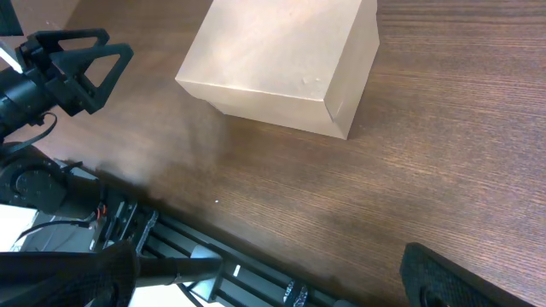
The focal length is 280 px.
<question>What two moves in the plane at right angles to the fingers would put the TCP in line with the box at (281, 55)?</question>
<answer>Right by 1.0 centimeters, up by 4.6 centimeters.</answer>
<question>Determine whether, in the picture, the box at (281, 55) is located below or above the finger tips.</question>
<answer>Above.</answer>
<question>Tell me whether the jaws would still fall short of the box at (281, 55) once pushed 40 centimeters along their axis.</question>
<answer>No.</answer>
